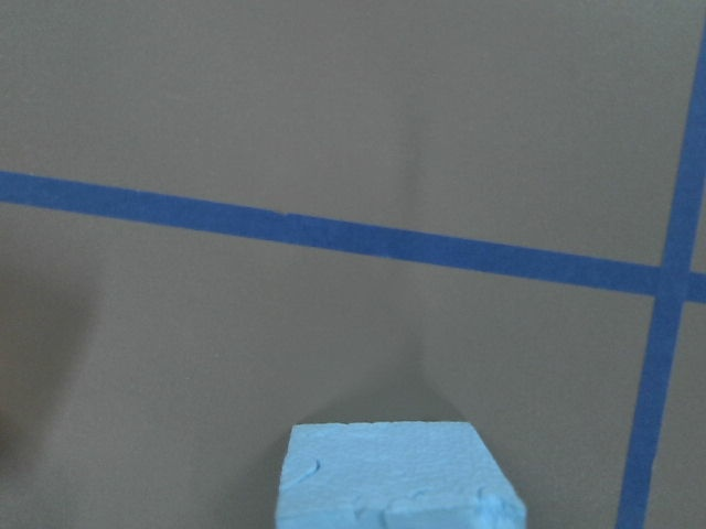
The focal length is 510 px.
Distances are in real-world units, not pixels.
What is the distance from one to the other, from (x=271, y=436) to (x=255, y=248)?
62 mm

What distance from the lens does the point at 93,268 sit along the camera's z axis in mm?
165

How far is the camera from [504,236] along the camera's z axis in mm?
166

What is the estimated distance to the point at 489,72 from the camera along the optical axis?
16.3 cm

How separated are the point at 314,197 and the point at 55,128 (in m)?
0.085

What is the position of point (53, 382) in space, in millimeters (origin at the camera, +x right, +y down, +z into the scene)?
(-98, 38, 167)

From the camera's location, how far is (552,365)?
16.9 centimetres

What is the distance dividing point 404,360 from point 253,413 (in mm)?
53

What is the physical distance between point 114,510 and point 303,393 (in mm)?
75

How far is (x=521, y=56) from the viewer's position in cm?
16.2

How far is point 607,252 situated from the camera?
167 mm

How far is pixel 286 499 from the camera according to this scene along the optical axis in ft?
0.383

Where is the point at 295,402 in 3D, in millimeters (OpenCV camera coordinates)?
(-19, 45, 168)

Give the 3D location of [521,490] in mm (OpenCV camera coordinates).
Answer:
(56, 75, 171)

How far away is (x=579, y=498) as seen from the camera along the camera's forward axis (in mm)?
172

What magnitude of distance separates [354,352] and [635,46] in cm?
13.3

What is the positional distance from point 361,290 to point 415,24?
0.282 feet

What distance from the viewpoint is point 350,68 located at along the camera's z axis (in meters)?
0.162
